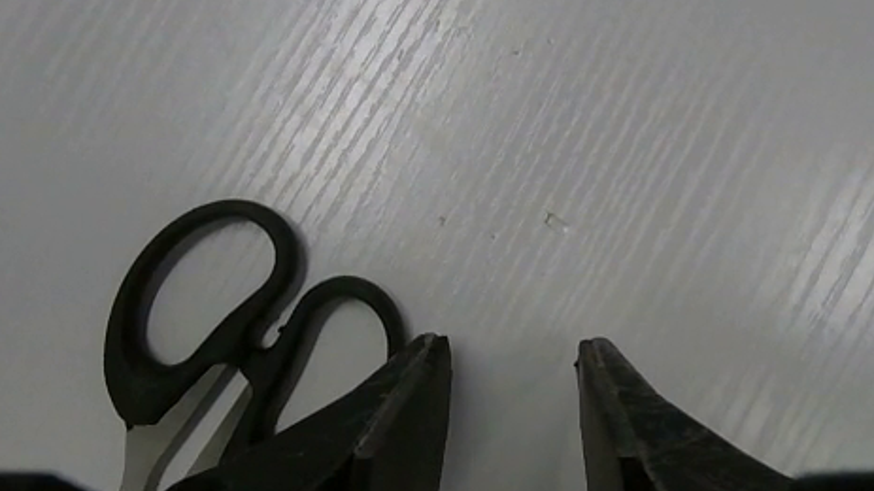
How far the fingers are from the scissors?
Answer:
0.072 meters
